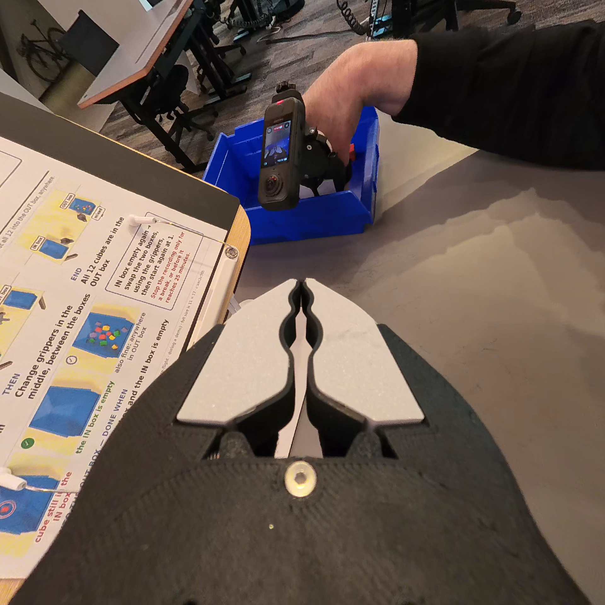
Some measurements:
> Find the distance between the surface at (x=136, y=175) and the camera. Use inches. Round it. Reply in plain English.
Close to 9 inches.
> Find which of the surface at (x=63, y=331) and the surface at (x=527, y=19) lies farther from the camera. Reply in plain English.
I'd go with the surface at (x=527, y=19).
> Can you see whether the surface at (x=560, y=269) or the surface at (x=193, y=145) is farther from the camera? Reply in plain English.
My answer is the surface at (x=193, y=145).
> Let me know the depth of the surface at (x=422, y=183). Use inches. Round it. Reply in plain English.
16 inches, roughly.
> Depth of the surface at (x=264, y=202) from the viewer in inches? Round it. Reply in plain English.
11 inches.
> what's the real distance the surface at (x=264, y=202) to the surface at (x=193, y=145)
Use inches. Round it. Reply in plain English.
Around 116 inches.
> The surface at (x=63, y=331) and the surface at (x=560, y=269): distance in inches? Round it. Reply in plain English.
Roughly 19 inches.
